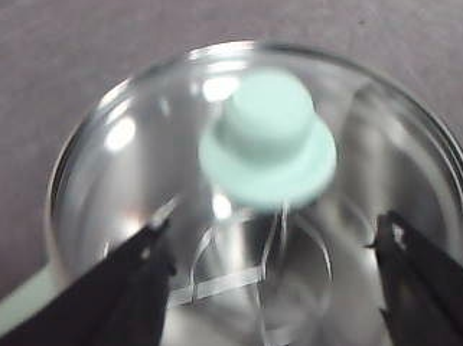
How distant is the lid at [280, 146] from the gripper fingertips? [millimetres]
96
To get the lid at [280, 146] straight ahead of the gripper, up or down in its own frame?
down
